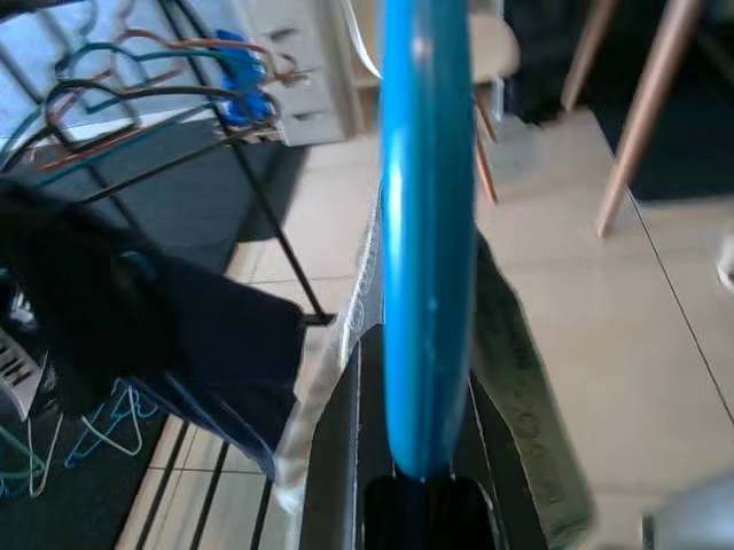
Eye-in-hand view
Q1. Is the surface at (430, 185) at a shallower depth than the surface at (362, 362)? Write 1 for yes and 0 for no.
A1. 1

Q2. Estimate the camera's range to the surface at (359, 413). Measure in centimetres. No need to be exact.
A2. The depth of the surface at (359, 413) is 7 cm.

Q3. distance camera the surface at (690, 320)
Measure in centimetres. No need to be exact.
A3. Seen from the camera, the surface at (690, 320) lies at a depth of 100 cm.

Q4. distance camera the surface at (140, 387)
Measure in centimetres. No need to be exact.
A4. The scene depth at the surface at (140, 387) is 51 cm.

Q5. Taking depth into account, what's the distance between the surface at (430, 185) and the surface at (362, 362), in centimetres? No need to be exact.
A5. Measured point to point, the surface at (430, 185) and the surface at (362, 362) are 4 cm apart.

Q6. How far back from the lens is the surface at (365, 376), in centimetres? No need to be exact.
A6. The distance between the lens and the surface at (365, 376) is 8 cm.

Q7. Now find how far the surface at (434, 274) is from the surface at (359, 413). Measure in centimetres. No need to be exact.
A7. The real-world distance between the surface at (359, 413) and the surface at (434, 274) is approximately 3 cm.

